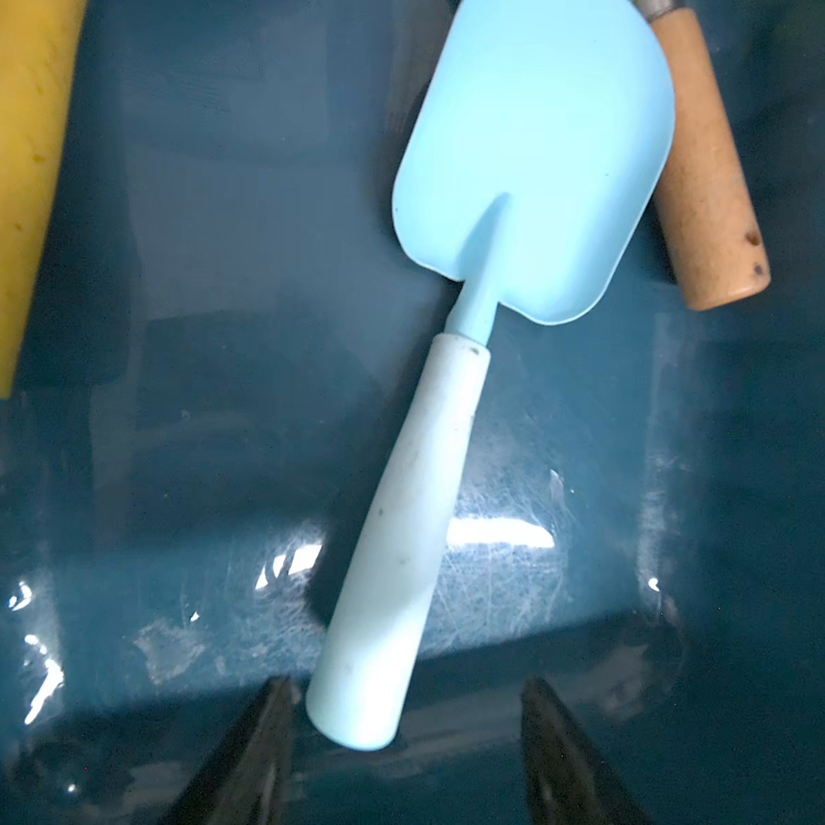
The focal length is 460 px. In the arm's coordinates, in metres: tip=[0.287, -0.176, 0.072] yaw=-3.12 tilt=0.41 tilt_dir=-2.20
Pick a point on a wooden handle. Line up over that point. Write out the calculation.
Wooden handle: pixel (702, 199)
Where the gripper would land: (388, 593)
Offset right in the picture ≈ 0.097 m
Offset up in the picture ≈ 0.098 m
Picture right, in the arm's axes = (cos(yaw), sin(yaw)) = (cos(-3.12), sin(-3.12)) = (-1.000, -0.022)
Picture up, in the arm's axes = (-sin(yaw), cos(yaw)) = (0.022, -1.000)
Move = offset right × picture right + offset up × picture up = 0.097 × (-1.000, -0.022) + 0.098 × (0.022, -1.000) = (-0.095, -0.100) m
Target = tip + move = (0.287, -0.176) + (-0.095, -0.100) = (0.192, -0.276) m
Distance to move = √((-0.095)² + (-0.100)²) = 0.138 m
Lined up before the move (within 0.02 m)? 0.138 ≥ 0.02, so no
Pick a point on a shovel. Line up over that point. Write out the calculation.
Shovel: pixel (541, 139)
Where the gripper would land: (388, 593)
Offset right in the picture ≈ 0.048 m
Offset up in the picture ≈ 0.112 m
Picture right, in the arm's axes = (cos(yaw), sin(yaw)) = (cos(-3.12), sin(-3.12)) = (-1.000, -0.022)
Picture up, in the arm's axes = (-sin(yaw), cos(yaw)) = (0.022, -1.000)
Move = offset right × picture right + offset up × picture up = 0.048 × (-1.000, -0.022) + 0.112 × (0.022, -1.000) = (-0.046, -0.113) m
Target = tip + move = (0.287, -0.176) + (-0.046, -0.113) = (0.241, -0.289) m
Distance to move = √((-0.046)² + (-0.113)²) = 0.122 m
Lined up before the move (within 0.02 m)? 0.122 ≥ 0.02, so no
